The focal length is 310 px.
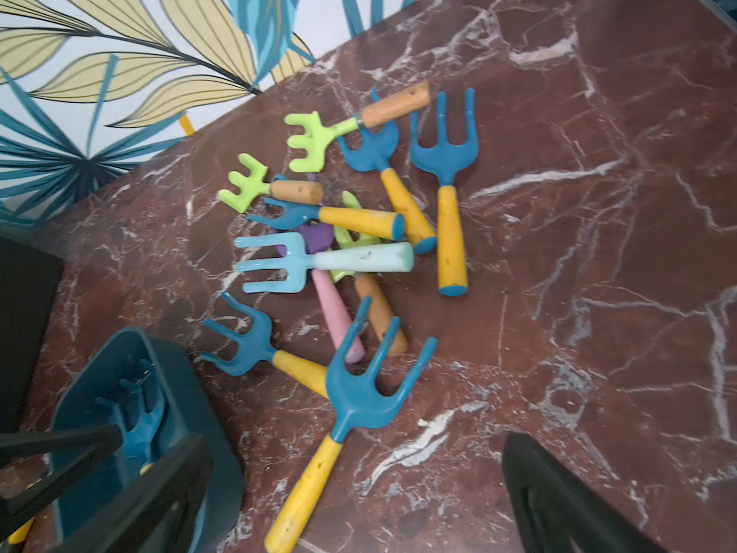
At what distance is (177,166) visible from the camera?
20.96 inches

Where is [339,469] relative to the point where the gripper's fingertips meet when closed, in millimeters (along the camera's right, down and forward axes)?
(-24, 117, 193)

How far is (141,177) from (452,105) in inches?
22.15

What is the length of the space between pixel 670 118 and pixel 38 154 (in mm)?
896

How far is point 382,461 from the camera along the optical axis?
0.279 meters

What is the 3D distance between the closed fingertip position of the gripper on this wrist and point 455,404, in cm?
20.1

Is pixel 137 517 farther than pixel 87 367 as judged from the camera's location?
No

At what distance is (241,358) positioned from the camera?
346mm

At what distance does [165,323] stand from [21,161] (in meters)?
0.439

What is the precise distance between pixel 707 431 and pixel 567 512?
0.237m

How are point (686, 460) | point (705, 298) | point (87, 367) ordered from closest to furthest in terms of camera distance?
point (686, 460)
point (705, 298)
point (87, 367)

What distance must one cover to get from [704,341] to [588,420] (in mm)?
94

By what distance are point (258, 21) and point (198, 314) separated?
0.394m

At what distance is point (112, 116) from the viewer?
497 mm

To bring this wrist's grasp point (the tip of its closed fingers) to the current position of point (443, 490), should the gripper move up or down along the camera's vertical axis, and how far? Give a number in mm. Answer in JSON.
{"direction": "down", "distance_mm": 112}

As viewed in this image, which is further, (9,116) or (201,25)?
(9,116)

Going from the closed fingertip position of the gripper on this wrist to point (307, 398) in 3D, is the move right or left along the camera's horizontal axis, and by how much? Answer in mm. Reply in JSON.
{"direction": "left", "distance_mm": 59}

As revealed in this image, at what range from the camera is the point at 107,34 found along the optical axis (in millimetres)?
406

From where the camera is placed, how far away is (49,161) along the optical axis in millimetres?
540

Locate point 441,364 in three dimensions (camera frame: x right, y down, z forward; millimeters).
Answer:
(65, 74, 287)

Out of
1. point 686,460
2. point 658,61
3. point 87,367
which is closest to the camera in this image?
point 686,460

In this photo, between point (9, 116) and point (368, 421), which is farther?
point (9, 116)

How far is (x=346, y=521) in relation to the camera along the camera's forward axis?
274 mm

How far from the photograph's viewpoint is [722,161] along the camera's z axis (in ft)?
0.864

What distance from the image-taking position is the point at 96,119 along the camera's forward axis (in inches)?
19.50

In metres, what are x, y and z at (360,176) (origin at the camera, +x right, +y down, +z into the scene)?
(-0.010, -0.116, 0.386)

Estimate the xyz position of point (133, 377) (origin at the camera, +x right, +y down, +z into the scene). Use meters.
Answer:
(-0.305, 0.122, 0.390)
